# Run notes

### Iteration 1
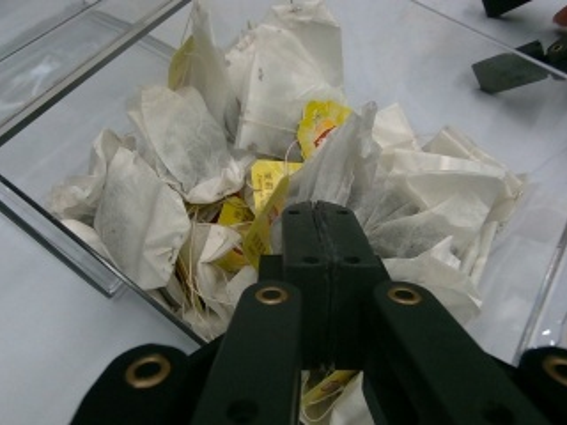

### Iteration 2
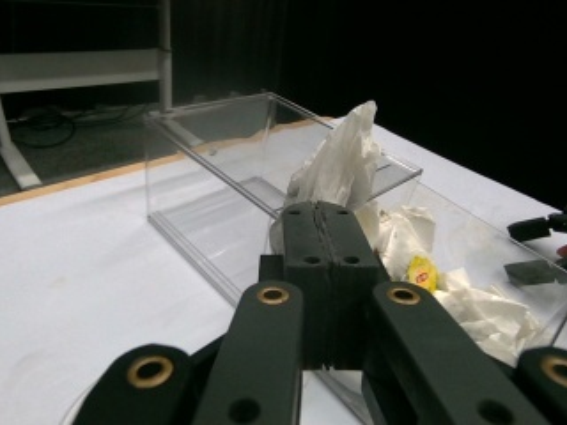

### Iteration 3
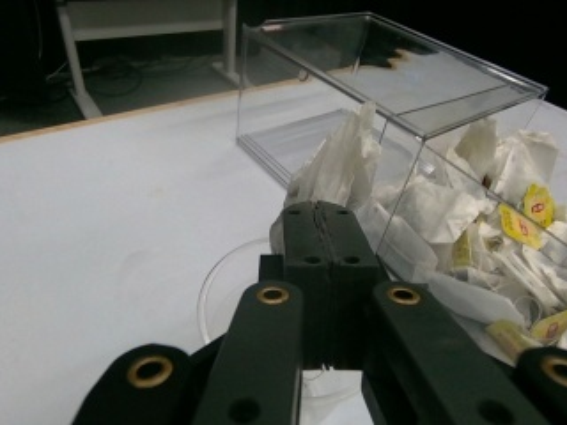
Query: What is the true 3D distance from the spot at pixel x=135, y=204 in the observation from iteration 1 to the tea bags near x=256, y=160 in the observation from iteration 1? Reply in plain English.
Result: Straight-line distance, the spot at pixel x=135, y=204 in the observation from iteration 1 to the tea bags near x=256, y=160 in the observation from iteration 1: 52 mm.
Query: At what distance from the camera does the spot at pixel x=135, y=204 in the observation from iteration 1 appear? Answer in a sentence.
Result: The depth of the spot at pixel x=135, y=204 in the observation from iteration 1 is 143 mm.
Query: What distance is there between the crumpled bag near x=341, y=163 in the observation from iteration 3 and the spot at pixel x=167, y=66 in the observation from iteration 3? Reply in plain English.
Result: Straight-line distance, the crumpled bag near x=341, y=163 in the observation from iteration 3 to the spot at pixel x=167, y=66 in the observation from iteration 3: 2075 mm.
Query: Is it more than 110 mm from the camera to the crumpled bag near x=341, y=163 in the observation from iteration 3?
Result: yes
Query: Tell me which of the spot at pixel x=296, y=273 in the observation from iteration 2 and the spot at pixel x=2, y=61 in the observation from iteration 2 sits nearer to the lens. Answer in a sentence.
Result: Of the spot at pixel x=296, y=273 in the observation from iteration 2 and the spot at pixel x=2, y=61 in the observation from iteration 2, the shallower in depth is the spot at pixel x=296, y=273 in the observation from iteration 2.
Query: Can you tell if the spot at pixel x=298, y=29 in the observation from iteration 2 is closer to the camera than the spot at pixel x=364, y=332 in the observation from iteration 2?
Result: no
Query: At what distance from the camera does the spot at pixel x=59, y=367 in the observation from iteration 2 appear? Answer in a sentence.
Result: Relative to the camera, the spot at pixel x=59, y=367 in the observation from iteration 2 sits at a depth of 249 mm.
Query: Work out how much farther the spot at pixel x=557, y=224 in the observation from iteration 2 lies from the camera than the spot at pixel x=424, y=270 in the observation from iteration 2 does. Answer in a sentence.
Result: The range offset of the spot at pixel x=557, y=224 in the observation from iteration 2 beyond the spot at pixel x=424, y=270 in the observation from iteration 2 is 125 mm.
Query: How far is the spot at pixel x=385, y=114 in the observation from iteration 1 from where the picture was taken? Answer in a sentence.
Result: Seen from the camera, the spot at pixel x=385, y=114 in the observation from iteration 1 lies at a depth of 177 mm.
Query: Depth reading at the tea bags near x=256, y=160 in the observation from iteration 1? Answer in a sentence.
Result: The z-distance from the camera to the tea bags near x=256, y=160 in the observation from iteration 1 is 163 mm.
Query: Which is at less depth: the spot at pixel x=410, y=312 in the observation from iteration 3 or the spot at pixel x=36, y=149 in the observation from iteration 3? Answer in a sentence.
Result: When the spot at pixel x=410, y=312 in the observation from iteration 3 and the spot at pixel x=36, y=149 in the observation from iteration 3 are compared by distance to the camera, the closer is the spot at pixel x=410, y=312 in the observation from iteration 3.
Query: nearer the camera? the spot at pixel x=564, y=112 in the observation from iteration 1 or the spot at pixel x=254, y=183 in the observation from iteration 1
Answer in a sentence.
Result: Between the spot at pixel x=564, y=112 in the observation from iteration 1 and the spot at pixel x=254, y=183 in the observation from iteration 1, the one closer to the camera is the spot at pixel x=254, y=183 in the observation from iteration 1.
